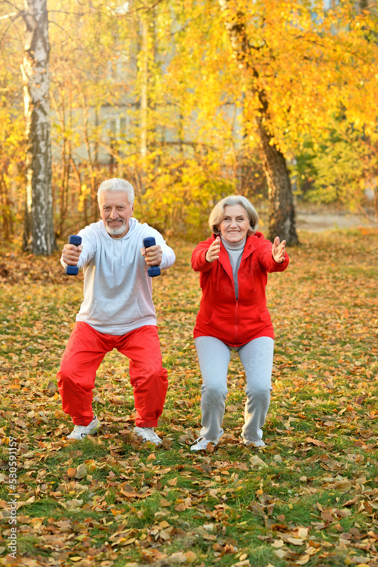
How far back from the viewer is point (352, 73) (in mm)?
13781

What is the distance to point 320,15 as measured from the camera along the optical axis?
13.7 meters

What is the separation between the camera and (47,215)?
37.9 feet

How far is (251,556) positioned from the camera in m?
2.87

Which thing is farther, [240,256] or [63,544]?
[240,256]

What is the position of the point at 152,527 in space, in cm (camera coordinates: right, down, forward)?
(-21, 139, 311)

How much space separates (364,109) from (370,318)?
26.0ft

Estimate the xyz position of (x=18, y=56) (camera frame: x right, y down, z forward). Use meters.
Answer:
(-4.25, -5.65, 13.66)

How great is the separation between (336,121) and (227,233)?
18.4 metres

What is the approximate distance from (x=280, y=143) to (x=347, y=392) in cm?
943

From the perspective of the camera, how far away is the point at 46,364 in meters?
6.03

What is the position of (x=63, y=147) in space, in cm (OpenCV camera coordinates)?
(-304, -330, 1330)

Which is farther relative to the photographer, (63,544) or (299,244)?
(299,244)

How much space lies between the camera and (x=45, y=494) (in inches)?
135

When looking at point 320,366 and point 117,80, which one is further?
point 117,80

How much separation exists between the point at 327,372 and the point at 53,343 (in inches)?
129

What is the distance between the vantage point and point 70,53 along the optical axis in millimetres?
12875

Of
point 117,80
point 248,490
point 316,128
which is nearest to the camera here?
point 248,490

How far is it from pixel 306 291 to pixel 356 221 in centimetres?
1413

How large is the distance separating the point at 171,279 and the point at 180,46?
930cm

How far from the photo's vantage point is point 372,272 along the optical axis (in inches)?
488

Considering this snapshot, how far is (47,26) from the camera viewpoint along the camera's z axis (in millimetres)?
11180

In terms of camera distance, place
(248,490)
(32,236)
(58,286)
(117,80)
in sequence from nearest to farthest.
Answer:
(248,490) → (58,286) → (32,236) → (117,80)
